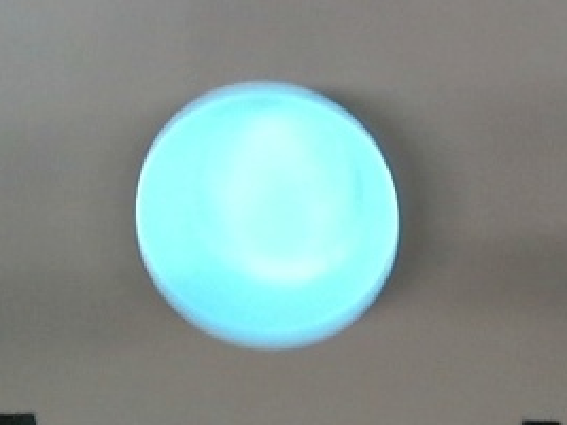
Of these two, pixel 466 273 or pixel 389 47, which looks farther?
pixel 466 273

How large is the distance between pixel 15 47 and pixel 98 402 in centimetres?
19.5

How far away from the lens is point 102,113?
420mm

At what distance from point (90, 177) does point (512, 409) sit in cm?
25.0

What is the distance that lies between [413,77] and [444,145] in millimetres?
37

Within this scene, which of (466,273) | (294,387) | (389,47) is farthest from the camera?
(294,387)

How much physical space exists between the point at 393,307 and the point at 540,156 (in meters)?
0.11

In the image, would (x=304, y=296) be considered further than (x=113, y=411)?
No

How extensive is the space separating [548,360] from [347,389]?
0.348 feet

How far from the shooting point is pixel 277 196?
0.41 meters

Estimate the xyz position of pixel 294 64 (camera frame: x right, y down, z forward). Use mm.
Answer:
(5, -72, 399)

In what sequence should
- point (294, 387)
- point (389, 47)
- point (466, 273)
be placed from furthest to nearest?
point (294, 387) → point (466, 273) → point (389, 47)

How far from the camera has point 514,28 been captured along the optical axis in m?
0.38

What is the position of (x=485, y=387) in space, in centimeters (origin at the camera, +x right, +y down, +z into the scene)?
(10.6, 9.1, 43.1)

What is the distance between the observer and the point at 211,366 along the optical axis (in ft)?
1.48

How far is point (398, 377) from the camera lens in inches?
17.19

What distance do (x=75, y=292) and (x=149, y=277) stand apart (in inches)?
1.64

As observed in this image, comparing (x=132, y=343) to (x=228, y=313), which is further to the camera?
(x=132, y=343)

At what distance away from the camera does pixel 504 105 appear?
1.281 ft

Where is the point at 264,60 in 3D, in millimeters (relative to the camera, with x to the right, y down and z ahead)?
(-9, -75, 401)

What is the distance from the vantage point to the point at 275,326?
1.325 feet

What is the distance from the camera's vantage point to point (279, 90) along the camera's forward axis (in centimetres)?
36.8

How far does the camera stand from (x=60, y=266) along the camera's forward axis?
445 millimetres
